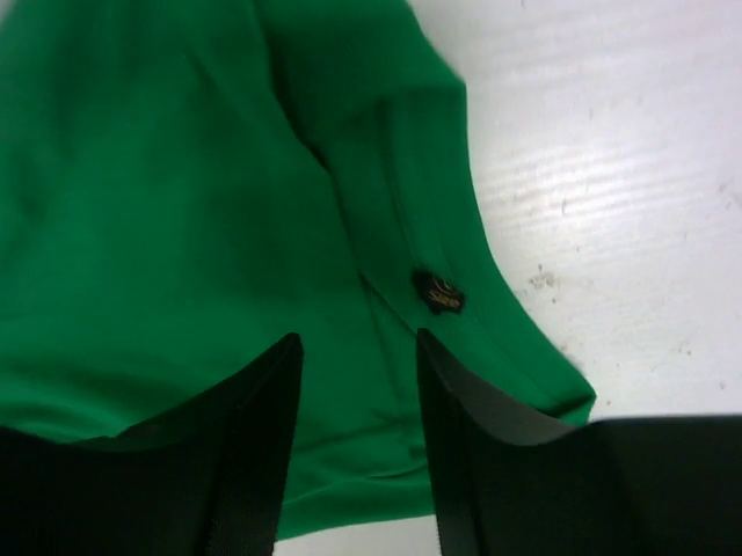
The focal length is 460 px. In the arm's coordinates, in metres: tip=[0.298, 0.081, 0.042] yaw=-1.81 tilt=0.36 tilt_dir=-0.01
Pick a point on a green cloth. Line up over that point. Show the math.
Green cloth: pixel (233, 174)
Spot straight below the gripper: (364, 307)
Offset right in the picture ~ -0.040 m
Offset up in the picture ~ 0.050 m
Picture right, in the arm's axes = (cos(yaw), sin(yaw)) = (cos(-1.81), sin(-1.81)) = (-0.237, -0.972)
Picture up, in the arm's axes = (-sin(yaw), cos(yaw)) = (0.972, -0.237)
Move = offset right * picture right + offset up * picture up = -0.040 * (-0.237, -0.972) + 0.050 * (0.972, -0.237) = (0.058, 0.027) m
New position = tip + move = (0.298, 0.081) + (0.058, 0.027) = (0.356, 0.108) m
Distance to move = sqrt(0.058**2 + 0.027**2) = 0.064 m
Already lined up (within 0.02 m)? 0.064 >= 0.02, so no
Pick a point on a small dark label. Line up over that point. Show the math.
Small dark label: pixel (442, 298)
Spot straight below the gripper: (364, 307)
Offset right in the picture ~ 0.029 m
Offset up in the picture ~ 0.005 m
Picture right, in the arm's axes = (cos(yaw), sin(yaw)) = (cos(-1.81), sin(-1.81)) = (-0.237, -0.972)
Picture up, in the arm's axes = (-sin(yaw), cos(yaw)) = (0.972, -0.237)
Move = offset right * picture right + offset up * picture up = 0.029 * (-0.237, -0.972) + 0.005 * (0.972, -0.237) = (-0.002, -0.029) m
New position = tip + move = (0.298, 0.081) + (-0.002, -0.029) = (0.296, 0.052) m
Distance to move = sqrt((-0.002)**2 + (-0.029)**2) = 0.029 m
Already lined up (within 0.02 m)? 0.029 >= 0.02, so no
